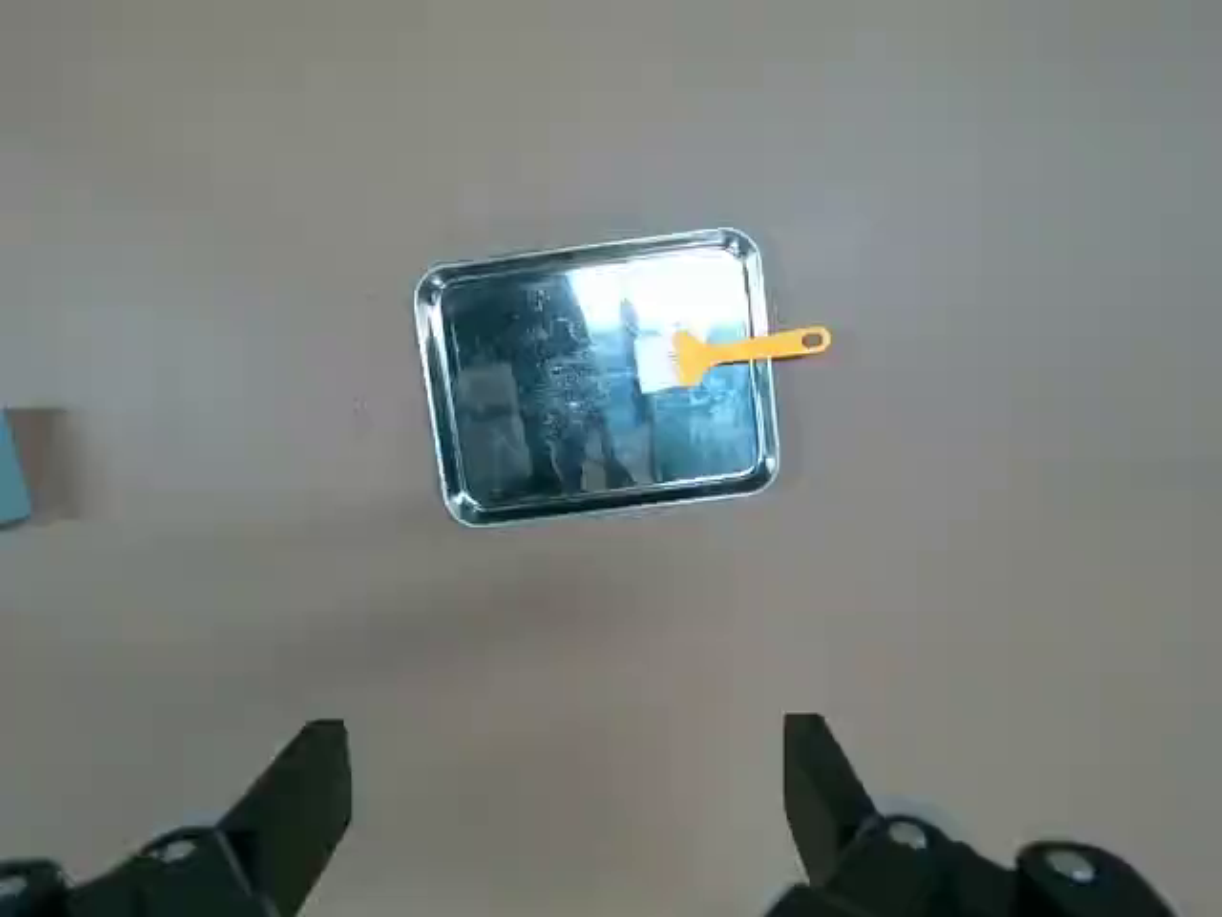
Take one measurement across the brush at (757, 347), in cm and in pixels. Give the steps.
Actual size: about 15.0 cm
Edges: (638, 366), (829, 336)
Apparent size = sqrt((829 - 638)^2 + (366 - 336)^2) = 193 px
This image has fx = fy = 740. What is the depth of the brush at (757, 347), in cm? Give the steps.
Depth = focal length * actual size / apparent size = 740 * 15.0 / 193 = 57.5 cm
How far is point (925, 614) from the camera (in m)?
0.61
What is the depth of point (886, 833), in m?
0.10
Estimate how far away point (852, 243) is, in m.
0.57
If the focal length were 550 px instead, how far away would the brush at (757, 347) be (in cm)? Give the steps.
Depth = focal length * actual size / apparent size = 550 * 15.0 / 193 = 42.7 cm
